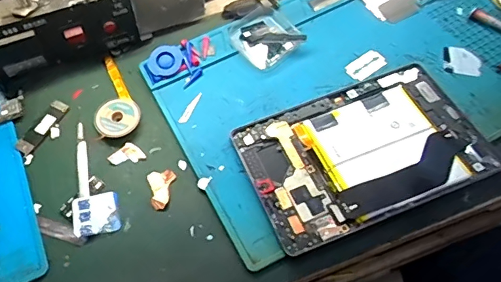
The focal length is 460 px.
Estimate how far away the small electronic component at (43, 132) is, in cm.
46.9
